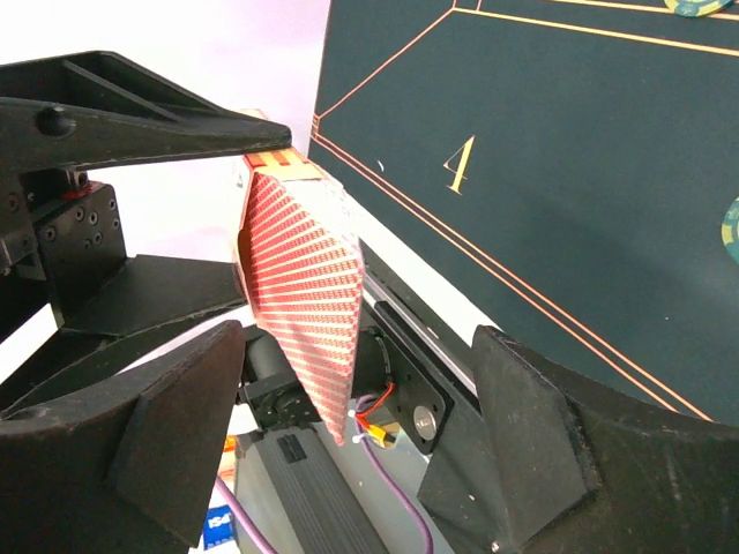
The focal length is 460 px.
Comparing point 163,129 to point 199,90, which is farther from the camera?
point 199,90

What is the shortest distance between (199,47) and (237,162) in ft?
1.380

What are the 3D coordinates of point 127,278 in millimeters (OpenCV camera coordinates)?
(-107, 2, 203)

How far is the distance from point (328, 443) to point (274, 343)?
260mm

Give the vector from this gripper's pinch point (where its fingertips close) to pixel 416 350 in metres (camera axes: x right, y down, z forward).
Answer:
(0.048, 0.050, 0.269)

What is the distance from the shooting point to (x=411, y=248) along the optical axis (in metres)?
0.408

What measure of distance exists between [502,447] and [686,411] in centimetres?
16.5

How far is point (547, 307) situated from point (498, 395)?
18.7cm

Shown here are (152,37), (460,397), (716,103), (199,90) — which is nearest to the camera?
(716,103)

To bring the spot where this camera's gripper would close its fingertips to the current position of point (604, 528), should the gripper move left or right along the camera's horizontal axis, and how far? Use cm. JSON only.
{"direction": "right", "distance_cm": 4.0}

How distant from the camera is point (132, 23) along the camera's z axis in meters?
0.466

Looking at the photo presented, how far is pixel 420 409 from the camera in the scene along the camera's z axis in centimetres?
40.5

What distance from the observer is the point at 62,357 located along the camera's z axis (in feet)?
0.542

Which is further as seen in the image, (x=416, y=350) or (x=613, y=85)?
(x=416, y=350)

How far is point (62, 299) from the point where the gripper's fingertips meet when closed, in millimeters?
123

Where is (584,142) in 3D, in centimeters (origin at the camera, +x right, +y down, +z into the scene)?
(12.4, -7.6, 25.7)

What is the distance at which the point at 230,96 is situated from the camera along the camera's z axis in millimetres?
546

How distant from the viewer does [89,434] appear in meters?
0.065

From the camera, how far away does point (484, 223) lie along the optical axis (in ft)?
1.082

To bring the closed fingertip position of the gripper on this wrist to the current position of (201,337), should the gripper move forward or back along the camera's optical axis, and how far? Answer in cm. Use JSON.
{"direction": "back", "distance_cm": 2.6}

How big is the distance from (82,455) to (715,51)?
270mm

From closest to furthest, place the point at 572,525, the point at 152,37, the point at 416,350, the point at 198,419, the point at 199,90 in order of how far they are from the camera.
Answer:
the point at 572,525, the point at 198,419, the point at 416,350, the point at 152,37, the point at 199,90

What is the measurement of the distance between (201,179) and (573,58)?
46.7 centimetres

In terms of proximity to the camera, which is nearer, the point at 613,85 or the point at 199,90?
the point at 613,85

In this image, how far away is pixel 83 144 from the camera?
5.32 inches

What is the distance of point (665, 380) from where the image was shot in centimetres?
23.0

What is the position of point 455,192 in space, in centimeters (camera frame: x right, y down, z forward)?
(6.9, -6.5, 35.4)
